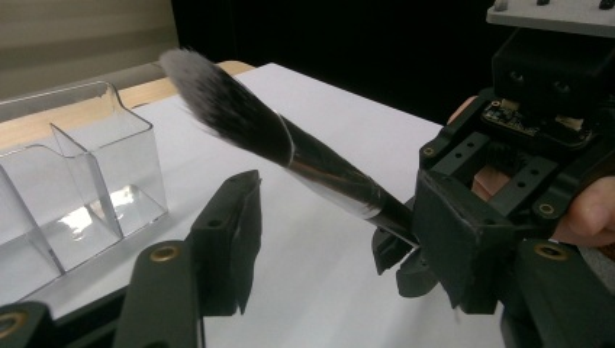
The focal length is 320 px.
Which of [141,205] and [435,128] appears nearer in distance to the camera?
[141,205]

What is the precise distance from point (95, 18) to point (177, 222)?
1431 millimetres

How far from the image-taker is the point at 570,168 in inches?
5.38

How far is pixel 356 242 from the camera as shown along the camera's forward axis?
10.75 inches

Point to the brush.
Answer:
(305, 155)

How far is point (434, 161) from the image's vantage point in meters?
0.169

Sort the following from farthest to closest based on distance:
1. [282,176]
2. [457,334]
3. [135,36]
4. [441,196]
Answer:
[135,36]
[282,176]
[457,334]
[441,196]

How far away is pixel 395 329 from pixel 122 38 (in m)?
1.634

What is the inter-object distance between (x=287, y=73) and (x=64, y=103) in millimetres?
388

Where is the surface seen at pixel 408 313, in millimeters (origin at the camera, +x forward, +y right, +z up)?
(227, 73, -101)

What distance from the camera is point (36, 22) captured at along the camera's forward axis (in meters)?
1.137

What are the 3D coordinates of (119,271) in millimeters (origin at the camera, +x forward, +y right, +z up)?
(224, -135, -70)

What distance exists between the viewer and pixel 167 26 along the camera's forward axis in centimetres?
153.3

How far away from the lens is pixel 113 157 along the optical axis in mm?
206

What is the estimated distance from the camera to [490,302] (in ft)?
0.240

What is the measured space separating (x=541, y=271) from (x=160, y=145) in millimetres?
358

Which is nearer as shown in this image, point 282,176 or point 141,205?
point 141,205

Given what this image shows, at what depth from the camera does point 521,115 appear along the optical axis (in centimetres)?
16.1
